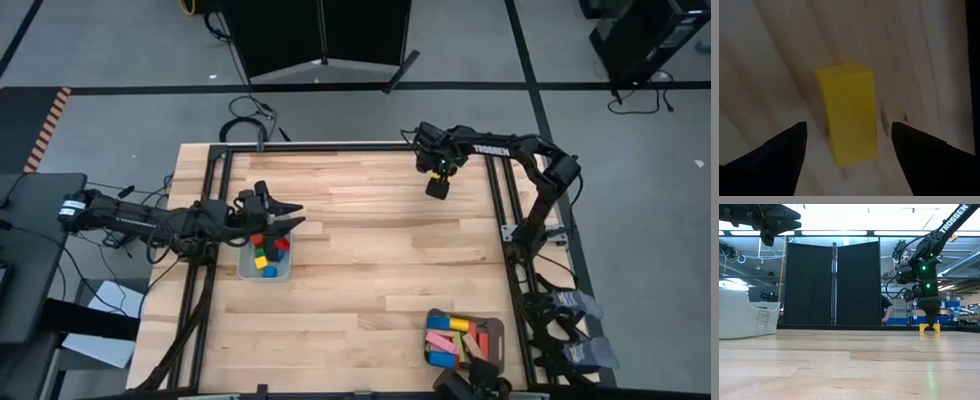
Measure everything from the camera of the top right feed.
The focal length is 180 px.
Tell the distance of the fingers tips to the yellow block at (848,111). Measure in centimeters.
About 1.8 centimeters straight-line.

